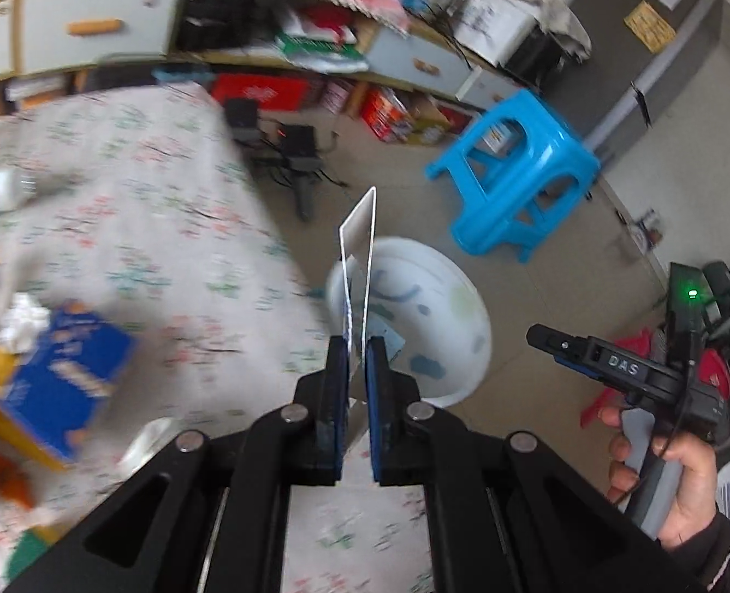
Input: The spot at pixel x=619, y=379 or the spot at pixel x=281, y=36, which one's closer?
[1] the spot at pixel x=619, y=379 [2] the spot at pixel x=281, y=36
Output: 1
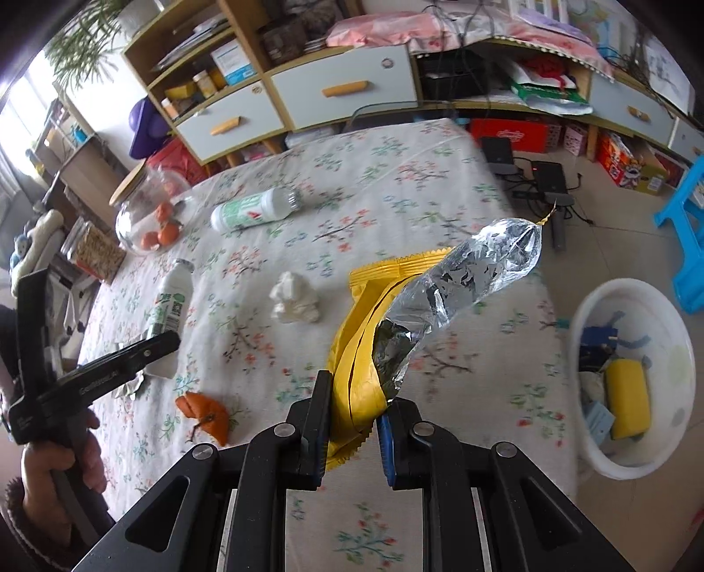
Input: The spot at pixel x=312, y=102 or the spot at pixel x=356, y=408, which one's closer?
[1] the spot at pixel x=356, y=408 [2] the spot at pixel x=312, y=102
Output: 1
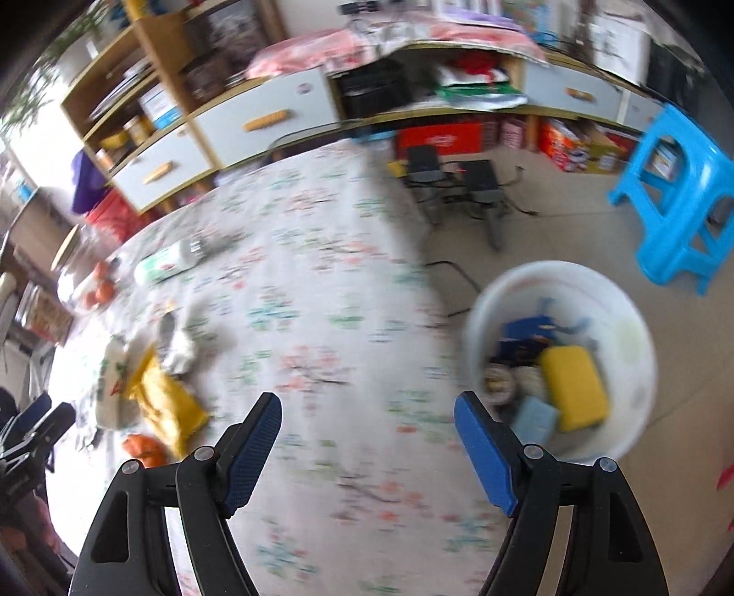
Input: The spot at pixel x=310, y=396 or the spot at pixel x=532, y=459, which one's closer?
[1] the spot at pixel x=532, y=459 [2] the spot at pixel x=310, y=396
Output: 1
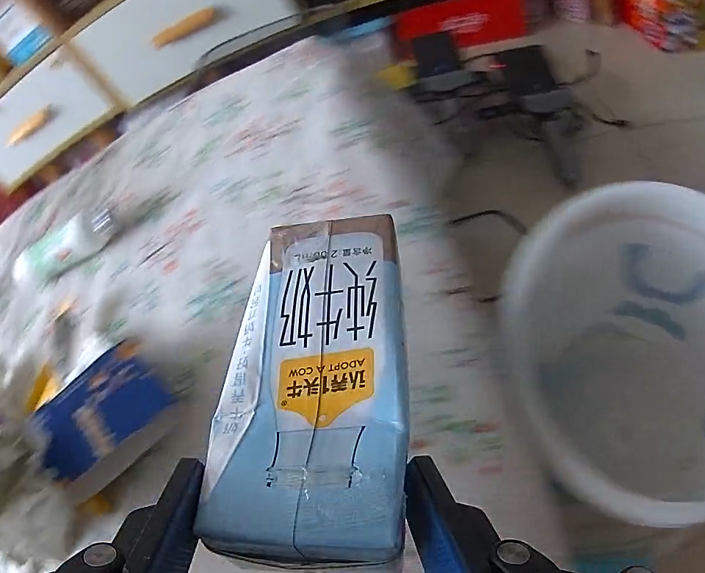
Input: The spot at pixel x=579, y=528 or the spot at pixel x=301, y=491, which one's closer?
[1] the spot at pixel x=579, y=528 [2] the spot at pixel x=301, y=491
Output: 2
